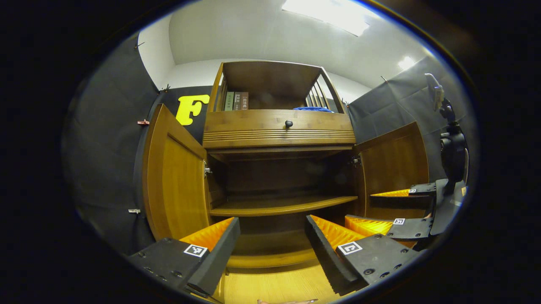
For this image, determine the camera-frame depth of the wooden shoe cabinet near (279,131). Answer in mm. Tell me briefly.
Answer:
444 millimeters or so.
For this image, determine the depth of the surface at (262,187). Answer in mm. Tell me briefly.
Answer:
730 millimeters or so.
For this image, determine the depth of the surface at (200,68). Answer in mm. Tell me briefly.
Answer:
1120 millimeters or so.
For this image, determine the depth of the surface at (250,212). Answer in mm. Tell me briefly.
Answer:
378 millimeters or so.
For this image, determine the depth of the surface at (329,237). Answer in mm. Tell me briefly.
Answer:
89 millimeters or so.
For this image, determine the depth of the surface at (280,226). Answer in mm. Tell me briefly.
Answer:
725 millimeters or so.
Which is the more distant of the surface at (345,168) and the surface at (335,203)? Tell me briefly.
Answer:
The more distant is the surface at (345,168).
